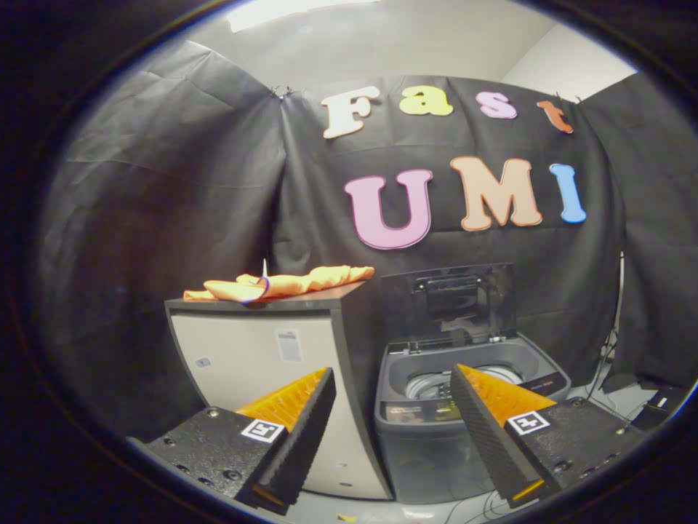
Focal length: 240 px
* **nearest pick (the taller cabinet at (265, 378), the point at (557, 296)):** The taller cabinet at (265, 378)
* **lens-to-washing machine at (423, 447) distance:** 257 millimeters
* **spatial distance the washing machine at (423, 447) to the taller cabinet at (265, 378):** 287 millimeters
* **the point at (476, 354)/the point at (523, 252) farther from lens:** The point at (523, 252)
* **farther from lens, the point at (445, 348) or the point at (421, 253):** The point at (421, 253)
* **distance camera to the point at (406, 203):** 740 millimeters
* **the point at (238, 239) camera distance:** 715 millimeters
